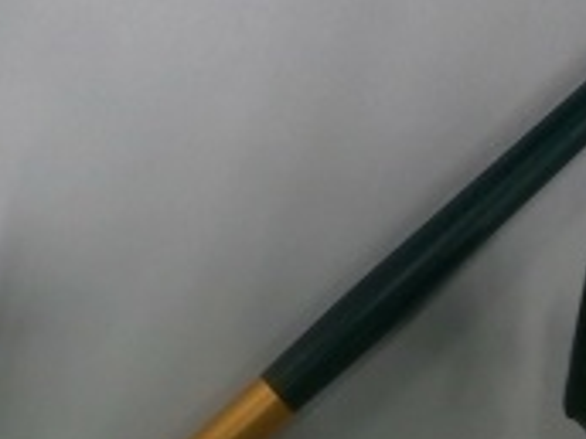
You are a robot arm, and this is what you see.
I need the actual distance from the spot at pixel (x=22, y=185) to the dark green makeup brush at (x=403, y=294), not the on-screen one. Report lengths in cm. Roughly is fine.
6
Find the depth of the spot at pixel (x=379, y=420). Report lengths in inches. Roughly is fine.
5
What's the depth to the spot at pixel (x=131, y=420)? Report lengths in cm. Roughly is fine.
11
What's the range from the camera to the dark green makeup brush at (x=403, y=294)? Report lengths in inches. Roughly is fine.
4
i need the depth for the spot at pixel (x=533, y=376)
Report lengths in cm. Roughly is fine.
12
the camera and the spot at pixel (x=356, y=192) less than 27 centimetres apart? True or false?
True
